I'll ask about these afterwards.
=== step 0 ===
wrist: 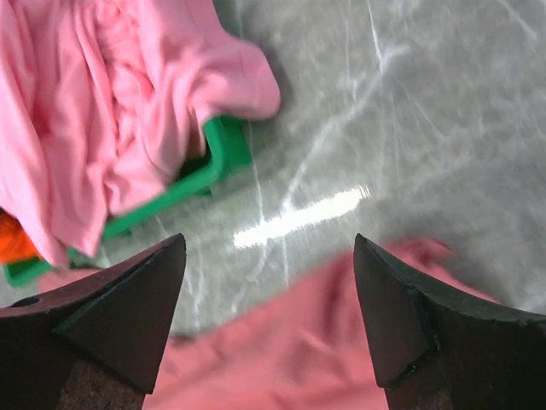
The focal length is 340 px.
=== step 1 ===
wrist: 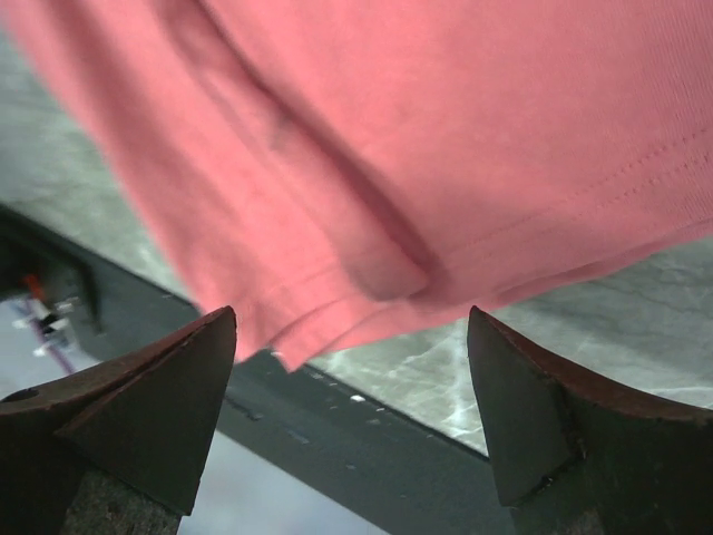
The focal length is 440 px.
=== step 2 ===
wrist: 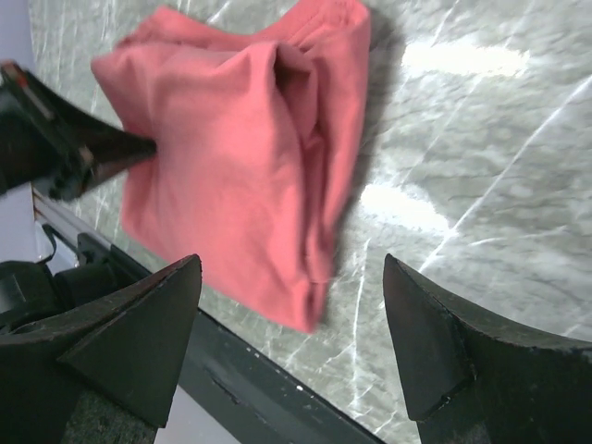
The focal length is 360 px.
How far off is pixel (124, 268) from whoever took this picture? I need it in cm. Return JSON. {"answer_cm": 46.7}
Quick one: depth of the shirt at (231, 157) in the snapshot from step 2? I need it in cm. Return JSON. {"answer_cm": 25.8}
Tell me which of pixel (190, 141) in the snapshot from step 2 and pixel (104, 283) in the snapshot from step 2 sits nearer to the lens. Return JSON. {"answer": "pixel (190, 141) in the snapshot from step 2"}
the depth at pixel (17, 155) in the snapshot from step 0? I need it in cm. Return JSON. {"answer_cm": 26.5}
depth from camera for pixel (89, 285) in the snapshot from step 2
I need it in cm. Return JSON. {"answer_cm": 43.7}
